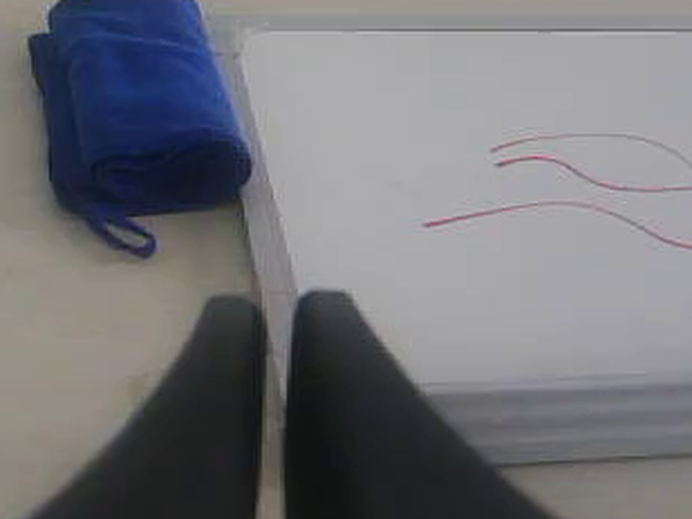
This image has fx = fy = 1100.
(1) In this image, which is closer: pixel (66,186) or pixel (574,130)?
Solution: pixel (66,186)
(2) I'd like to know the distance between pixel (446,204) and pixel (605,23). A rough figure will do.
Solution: 216 mm
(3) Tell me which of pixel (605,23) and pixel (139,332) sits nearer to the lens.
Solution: pixel (139,332)
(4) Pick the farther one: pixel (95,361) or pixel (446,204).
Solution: pixel (446,204)
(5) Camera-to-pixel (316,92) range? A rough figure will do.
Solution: 529 mm
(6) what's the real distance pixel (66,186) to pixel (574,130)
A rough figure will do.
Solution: 240 mm
